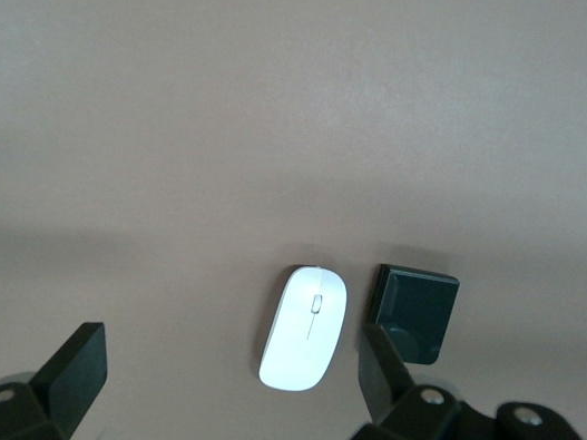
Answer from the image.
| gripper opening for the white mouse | 0.06 m. |
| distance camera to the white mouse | 0.35 m. |
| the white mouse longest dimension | 0.11 m. |
